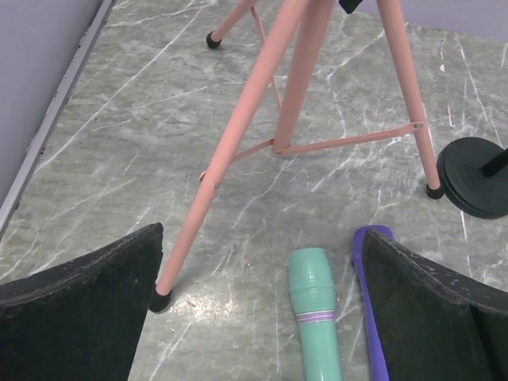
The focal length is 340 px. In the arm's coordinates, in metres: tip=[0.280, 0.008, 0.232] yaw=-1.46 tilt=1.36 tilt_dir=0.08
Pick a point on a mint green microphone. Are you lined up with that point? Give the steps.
Mint green microphone: pixel (314, 317)
Going straight down, the gripper lands at: (237, 308)
Offset right in the picture: about 0.070 m
Offset up in the picture: about -0.011 m
Picture right, in the arm's axes = (cos(yaw), sin(yaw)) = (cos(-1.46), sin(-1.46)) = (0.111, -0.994)
Picture up, in the arm's axes = (-sin(yaw), cos(yaw)) = (0.994, 0.111)
Move = offset right * picture right + offset up * picture up = 0.070 * (0.111, -0.994) + (-0.011) * (0.994, 0.111) = (-0.003, -0.071) m
New position = tip + move = (0.280, 0.008) + (-0.003, -0.071) = (0.277, -0.063) m
Distance to move = sqrt((-0.003)^2 + (-0.071)^2) = 0.071 m
Lined up (within 0.02 m)? 0.071 >= 0.02, so no
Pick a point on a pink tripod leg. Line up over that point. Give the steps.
Pink tripod leg: pixel (202, 206)
Going straight down, the gripper lands at: (237, 308)
Offset right in the picture: about -0.036 m
Offset up in the picture: about 0.057 m
Picture right, in the arm's axes = (cos(yaw), sin(yaw)) = (cos(-1.46), sin(-1.46)) = (0.111, -0.994)
Picture up, in the arm's axes = (-sin(yaw), cos(yaw)) = (0.994, 0.111)
Move = offset right * picture right + offset up * picture up = -0.036 * (0.111, -0.994) + 0.057 * (0.994, 0.111) = (0.053, 0.042) m
New position = tip + move = (0.280, 0.008) + (0.053, 0.042) = (0.333, 0.050) m
Distance to move = sqrt(0.053^2 + 0.042^2) = 0.068 m
Lined up to begin with (within 0.02 m)? 0.068 >= 0.02, so no
